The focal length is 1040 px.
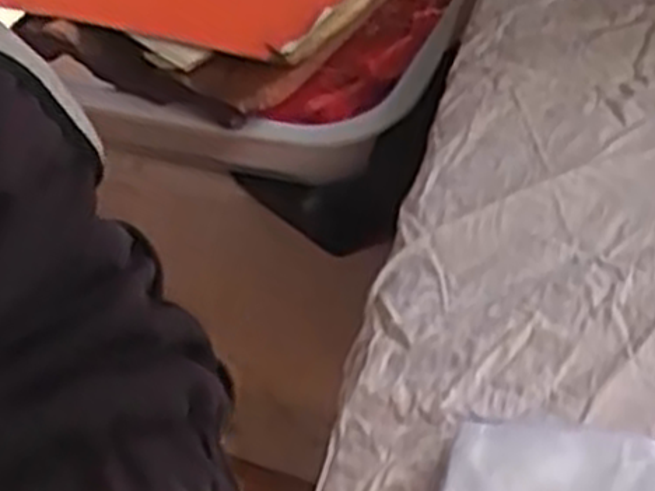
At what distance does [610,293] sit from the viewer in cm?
41.8

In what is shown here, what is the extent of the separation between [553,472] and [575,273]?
4.37 inches

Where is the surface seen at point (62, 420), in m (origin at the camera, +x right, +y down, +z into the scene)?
(-0.067, 0.045, 0.282)

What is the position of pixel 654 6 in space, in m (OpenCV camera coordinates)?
(0.181, -0.133, 0.560)

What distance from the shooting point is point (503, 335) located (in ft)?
1.35

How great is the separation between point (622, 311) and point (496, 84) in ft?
0.58

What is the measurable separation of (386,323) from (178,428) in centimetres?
15.1

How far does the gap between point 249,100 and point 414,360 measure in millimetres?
253

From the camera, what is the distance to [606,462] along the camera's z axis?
0.35 meters

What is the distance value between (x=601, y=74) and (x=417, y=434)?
0.771ft

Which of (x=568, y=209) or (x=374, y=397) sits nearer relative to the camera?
(x=374, y=397)

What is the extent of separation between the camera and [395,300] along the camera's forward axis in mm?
449

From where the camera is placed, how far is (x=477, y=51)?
1.866 feet

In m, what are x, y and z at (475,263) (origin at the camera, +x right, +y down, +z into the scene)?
(0.065, 0.008, 0.449)

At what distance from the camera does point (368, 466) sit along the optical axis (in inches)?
15.30

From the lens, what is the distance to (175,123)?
68.3cm

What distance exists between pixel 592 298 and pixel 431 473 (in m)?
0.10

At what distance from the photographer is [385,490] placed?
0.38 meters

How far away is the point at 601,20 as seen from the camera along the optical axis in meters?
0.56
